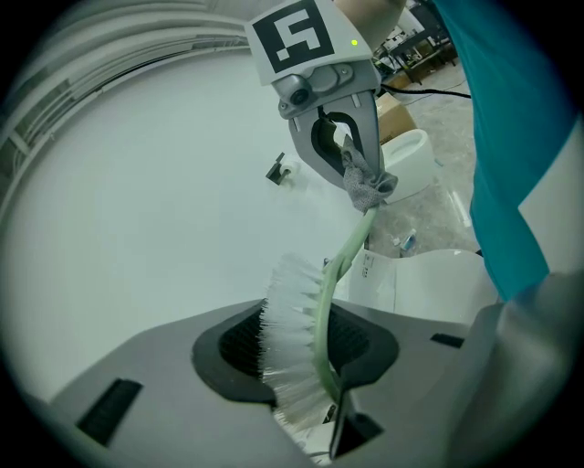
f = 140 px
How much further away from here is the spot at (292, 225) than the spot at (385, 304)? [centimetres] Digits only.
26.3
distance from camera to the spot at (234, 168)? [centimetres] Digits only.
67.5
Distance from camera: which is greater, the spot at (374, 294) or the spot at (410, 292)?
spot at (374, 294)
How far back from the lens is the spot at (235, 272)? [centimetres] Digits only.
56.2
